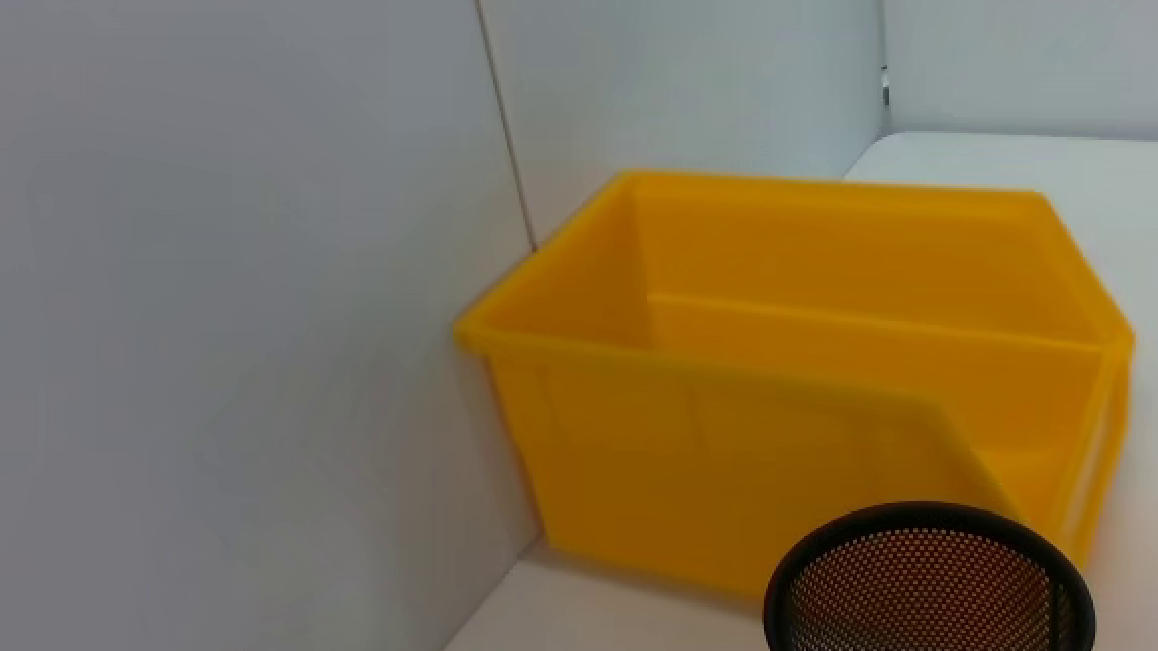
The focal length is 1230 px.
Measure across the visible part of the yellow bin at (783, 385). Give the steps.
True size ~ 24.4 cm
Edges: (493, 374), (1125, 407)
Apparent size = sqrt((1125 - 493)**2 + (407 - 374)**2) = 633 px
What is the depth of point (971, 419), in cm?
52.0
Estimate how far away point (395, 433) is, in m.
0.45
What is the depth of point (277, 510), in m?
0.40
